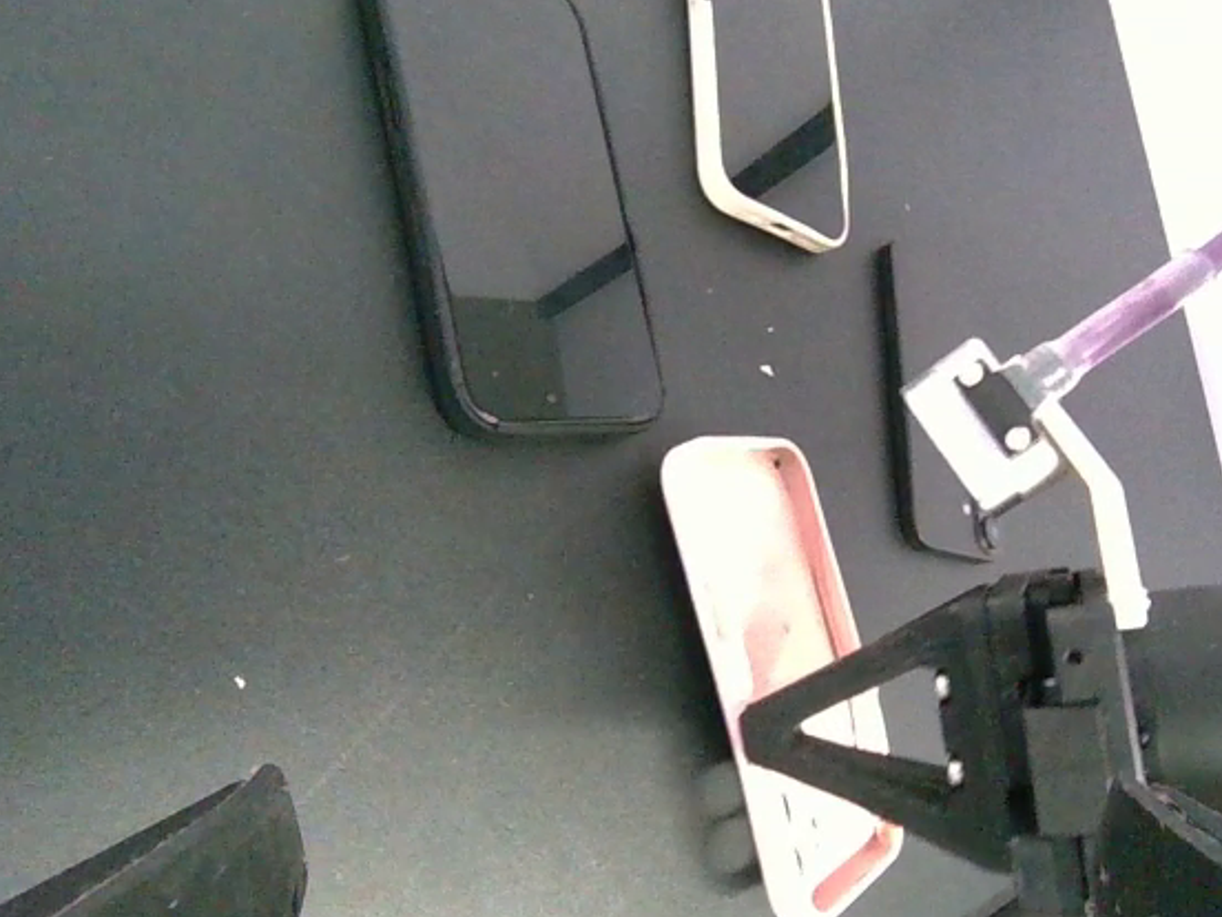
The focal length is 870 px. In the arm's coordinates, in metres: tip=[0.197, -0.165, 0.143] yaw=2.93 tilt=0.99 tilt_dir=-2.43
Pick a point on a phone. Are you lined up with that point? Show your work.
Phone: pixel (530, 300)
Spot straight below the gripper: (292, 802)
Gap right in the image ≈ 0.043 m
Gap up in the image ≈ 0.136 m
Image right, in the arm's axes = (cos(yaw), sin(yaw)) = (cos(2.93), sin(2.93)) = (-0.978, 0.210)
Image up, in the arm's axes = (-sin(yaw), cos(yaw)) = (-0.210, -0.978)
Move = gap right · image right + gap up · image up = 0.043 · (-0.978, 0.210) + 0.136 · (-0.210, -0.978) = (-0.071, -0.124) m
New position = tip + move = (0.197, -0.165) + (-0.071, -0.124) = (0.126, -0.289) m
Distance to move = √((-0.071)² + (-0.124)²) = 0.143 m
Lined up (within 0.02 m)? 0.143 ≥ 0.02, so no
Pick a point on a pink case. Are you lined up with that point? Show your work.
Pink case: pixel (742, 499)
Spot straight below the gripper: (292, 802)
Gap right in the image ≈ 0.129 m
Gap up in the image ≈ 0.095 m
Image right, in the arm's axes = (cos(yaw), sin(yaw)) = (cos(2.93), sin(2.93)) = (-0.978, 0.210)
Image up, in the arm's axes = (-sin(yaw), cos(yaw)) = (-0.210, -0.978)
Move = gap right · image right + gap up · image up = 0.129 · (-0.978, 0.210) + 0.095 · (-0.210, -0.978) = (-0.146, -0.066) m
New position = tip + move = (0.197, -0.165) + (-0.146, -0.066) = (0.051, -0.231) m
Distance to move = √((-0.146)² + (-0.066)²) = 0.160 m
Lined up (within 0.02 m)? 0.160 ≥ 0.02, so no
